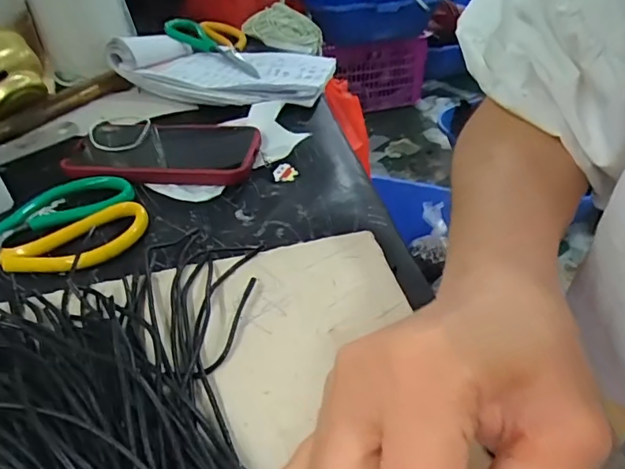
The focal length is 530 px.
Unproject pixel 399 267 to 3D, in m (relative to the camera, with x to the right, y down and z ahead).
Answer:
(0.059, 0.022, 0.359)

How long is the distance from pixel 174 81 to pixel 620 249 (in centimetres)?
46.1

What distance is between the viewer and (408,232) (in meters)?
1.397

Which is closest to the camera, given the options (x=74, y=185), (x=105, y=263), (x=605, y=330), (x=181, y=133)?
(x=605, y=330)

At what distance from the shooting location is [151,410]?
0.773 feet

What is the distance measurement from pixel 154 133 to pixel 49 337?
269mm

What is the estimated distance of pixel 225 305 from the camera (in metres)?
0.305

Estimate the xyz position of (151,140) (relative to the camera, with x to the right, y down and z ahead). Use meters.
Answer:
(-0.154, -0.090, 0.503)

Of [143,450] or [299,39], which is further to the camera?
[299,39]

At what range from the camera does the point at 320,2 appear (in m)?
1.916

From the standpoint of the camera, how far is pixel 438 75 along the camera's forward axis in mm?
2511

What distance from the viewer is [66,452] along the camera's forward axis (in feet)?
0.708

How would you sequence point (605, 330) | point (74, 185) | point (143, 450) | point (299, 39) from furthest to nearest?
point (299, 39) → point (74, 185) → point (605, 330) → point (143, 450)

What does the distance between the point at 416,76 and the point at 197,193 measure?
2160 mm

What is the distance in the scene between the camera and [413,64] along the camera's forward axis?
2.336 m

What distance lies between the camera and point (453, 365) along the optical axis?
134 mm

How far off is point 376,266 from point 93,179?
0.840 ft

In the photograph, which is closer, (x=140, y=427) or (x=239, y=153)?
(x=140, y=427)

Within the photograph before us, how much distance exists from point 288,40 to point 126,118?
258mm

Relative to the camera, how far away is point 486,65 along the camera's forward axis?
302mm

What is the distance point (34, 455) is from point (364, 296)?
180 mm

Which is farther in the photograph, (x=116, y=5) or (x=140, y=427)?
(x=116, y=5)

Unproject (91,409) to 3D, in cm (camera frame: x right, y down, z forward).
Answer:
(-9.8, 7.7, 23.2)
